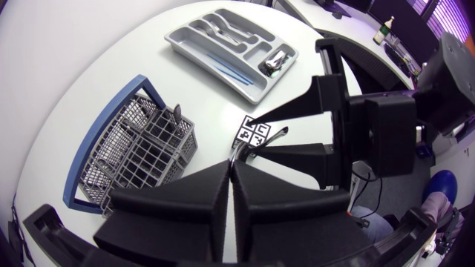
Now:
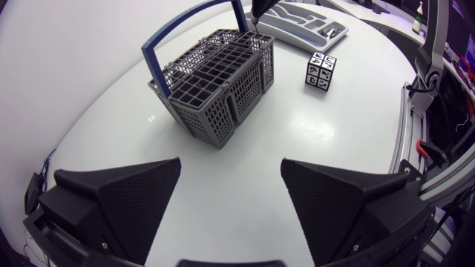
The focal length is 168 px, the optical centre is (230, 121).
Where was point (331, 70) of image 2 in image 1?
[260, 146]
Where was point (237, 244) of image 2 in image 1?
out of view
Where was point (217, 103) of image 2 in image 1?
hidden
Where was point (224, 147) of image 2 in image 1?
hidden
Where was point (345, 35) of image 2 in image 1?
[293, 61]
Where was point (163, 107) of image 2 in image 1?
hidden
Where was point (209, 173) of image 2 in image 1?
hidden
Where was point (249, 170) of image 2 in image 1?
hidden
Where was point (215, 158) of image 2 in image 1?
hidden
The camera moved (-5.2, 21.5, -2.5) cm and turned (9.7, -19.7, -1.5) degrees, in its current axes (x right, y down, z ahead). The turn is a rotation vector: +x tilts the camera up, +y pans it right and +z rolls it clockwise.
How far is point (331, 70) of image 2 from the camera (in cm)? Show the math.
Same point in image 1: (260, 146)
Lens distortion: too large to triangulate
Depth ≈ 29.7 cm
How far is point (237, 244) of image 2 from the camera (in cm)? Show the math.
Same point in image 1: out of view, so can't triangulate
Depth ≈ 20.6 cm
